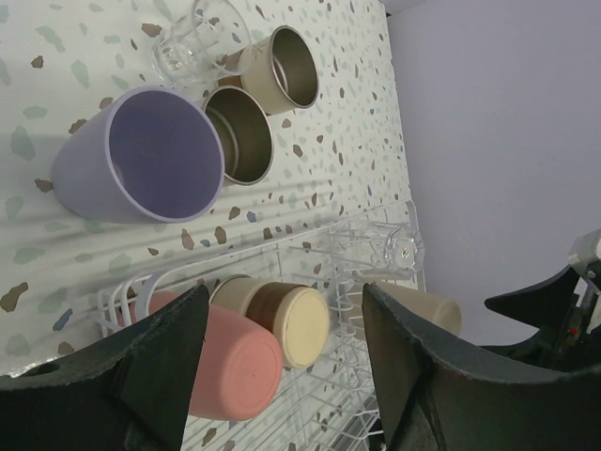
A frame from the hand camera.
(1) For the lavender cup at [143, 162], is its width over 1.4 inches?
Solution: Yes.
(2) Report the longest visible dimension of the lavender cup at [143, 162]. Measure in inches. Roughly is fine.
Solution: Around 4 inches.
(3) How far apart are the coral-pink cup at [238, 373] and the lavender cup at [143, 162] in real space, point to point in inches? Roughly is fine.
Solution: Around 7 inches.
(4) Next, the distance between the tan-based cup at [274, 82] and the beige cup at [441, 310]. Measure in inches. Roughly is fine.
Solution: Around 12 inches.
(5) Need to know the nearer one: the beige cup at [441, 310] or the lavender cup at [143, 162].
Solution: The lavender cup.
